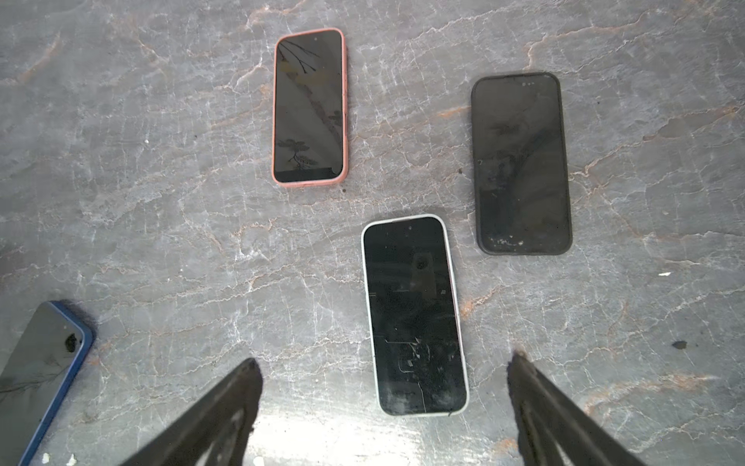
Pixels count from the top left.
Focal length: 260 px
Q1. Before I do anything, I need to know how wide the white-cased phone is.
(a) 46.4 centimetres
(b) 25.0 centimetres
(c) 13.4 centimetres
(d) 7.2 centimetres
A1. d

